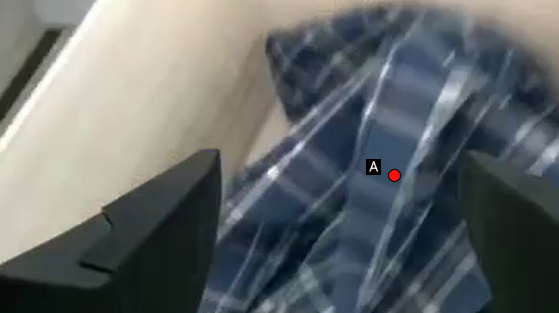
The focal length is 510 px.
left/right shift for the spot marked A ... right: 0.038 m
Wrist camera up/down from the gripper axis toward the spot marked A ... down
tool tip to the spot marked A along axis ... 0.125 m
